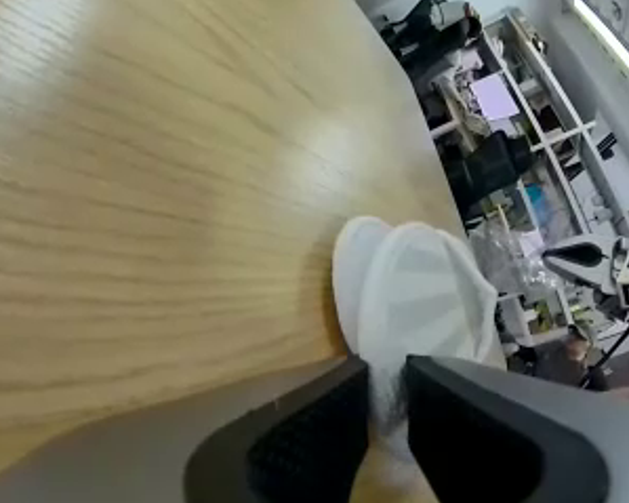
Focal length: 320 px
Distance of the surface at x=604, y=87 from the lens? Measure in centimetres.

240.5 cm

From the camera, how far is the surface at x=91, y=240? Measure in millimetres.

76 mm

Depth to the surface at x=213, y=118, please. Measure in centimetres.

12.0 cm

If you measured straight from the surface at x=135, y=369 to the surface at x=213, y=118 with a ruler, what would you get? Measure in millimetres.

92 mm

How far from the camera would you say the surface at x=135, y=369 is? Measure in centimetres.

7.7 cm

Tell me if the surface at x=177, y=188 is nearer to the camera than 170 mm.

yes

